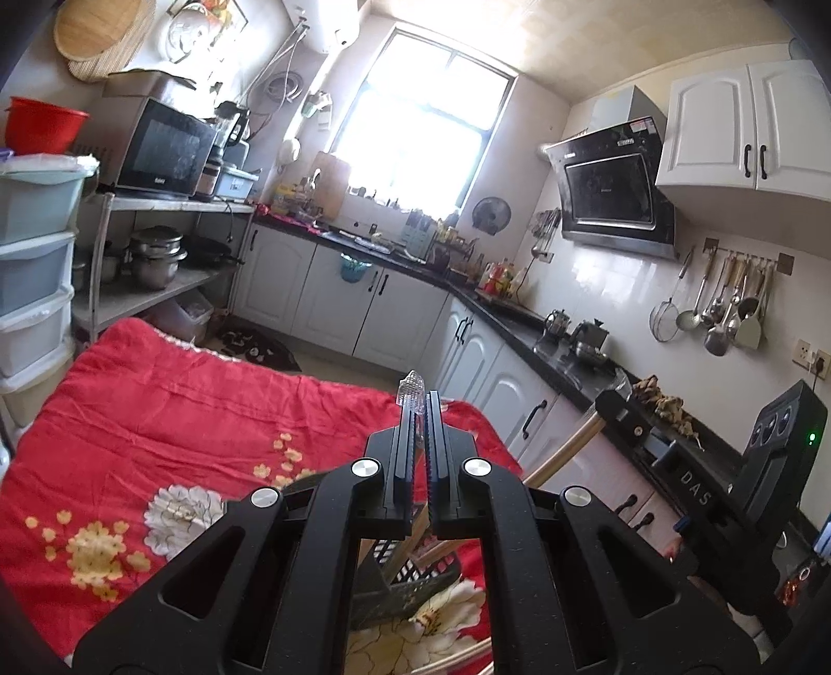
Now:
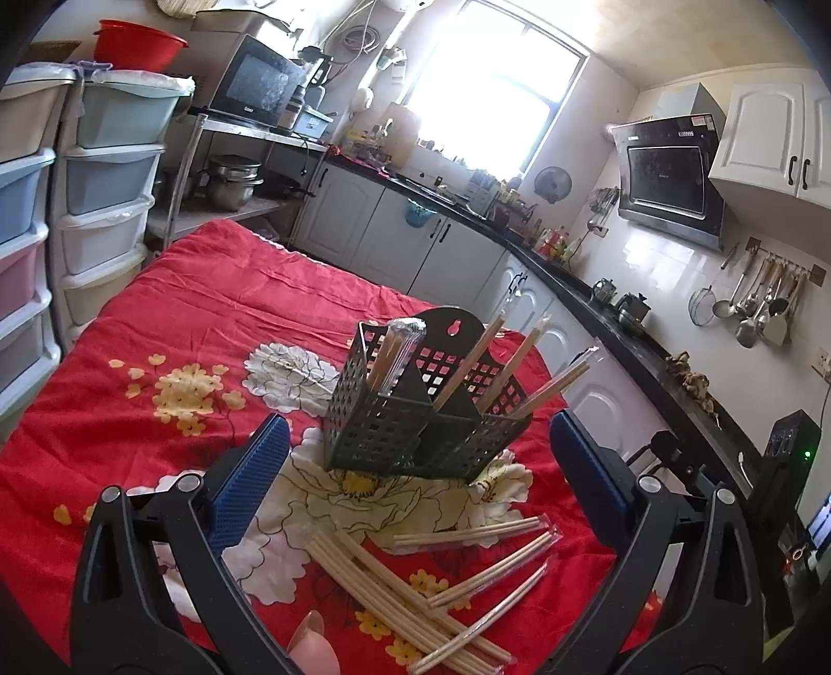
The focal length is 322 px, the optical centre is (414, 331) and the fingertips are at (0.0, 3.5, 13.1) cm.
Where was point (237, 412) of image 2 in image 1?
[144, 575]
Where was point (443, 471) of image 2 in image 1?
[375, 614]
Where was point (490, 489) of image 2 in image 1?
[432, 622]
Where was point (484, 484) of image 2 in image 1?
[423, 620]
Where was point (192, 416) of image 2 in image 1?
[104, 583]
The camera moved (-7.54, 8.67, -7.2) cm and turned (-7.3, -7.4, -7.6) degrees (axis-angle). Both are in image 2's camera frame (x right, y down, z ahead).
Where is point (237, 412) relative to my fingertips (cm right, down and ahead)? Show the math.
Same point in image 1: (144, 575)
Lens distortion: too large to triangulate
Depth by eye ≈ 26.6 cm
Right of the camera ≈ -16.9 cm
Down from the camera ≈ 7.8 cm
From the fingertips = (right, down, depth) − fingertips = (-16.9, 7.8, 26.6) − (0.0, 3.5, 13.1) = (-16.9, 4.3, 13.5) cm
Between the fingers? no
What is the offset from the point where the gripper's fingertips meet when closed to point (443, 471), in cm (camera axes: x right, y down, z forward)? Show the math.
Same point in image 1: (375, 614)
Lens distortion: too large to triangulate
Depth by eye ≈ 31.1 cm
Right of the camera ≈ 3.0 cm
Down from the camera ≈ 14.6 cm
From the fingertips = (right, down, depth) − fingertips = (3.0, 14.6, 31.1) − (0.0, 3.5, 13.1) = (3.0, 11.1, 18.0) cm
Between the fingers? no
